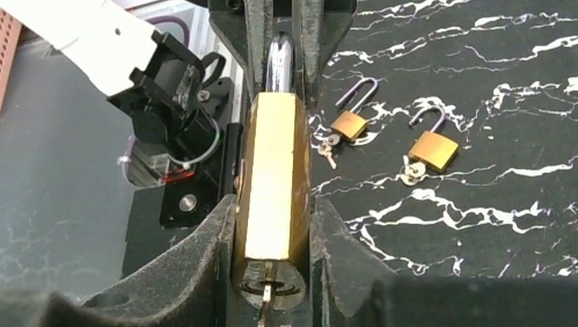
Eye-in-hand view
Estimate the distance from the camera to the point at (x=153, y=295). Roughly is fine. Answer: 8 cm
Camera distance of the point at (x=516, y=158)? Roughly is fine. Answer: 45 cm
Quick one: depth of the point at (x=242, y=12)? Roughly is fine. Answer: 19 cm
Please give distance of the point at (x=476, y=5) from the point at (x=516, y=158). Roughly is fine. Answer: 21 cm
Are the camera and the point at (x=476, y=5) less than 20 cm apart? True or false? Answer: False
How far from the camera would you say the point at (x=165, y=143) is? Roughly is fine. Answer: 51 cm
